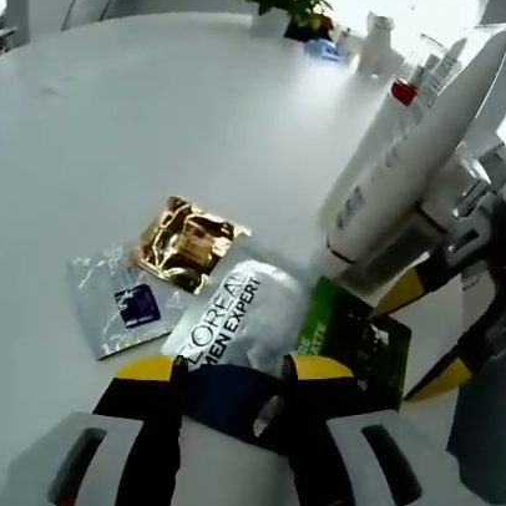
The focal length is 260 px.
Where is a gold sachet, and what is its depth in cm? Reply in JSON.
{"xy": [182, 244], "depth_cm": 16.8}
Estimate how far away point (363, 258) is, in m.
0.145
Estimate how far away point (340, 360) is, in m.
0.137
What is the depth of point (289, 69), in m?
0.472
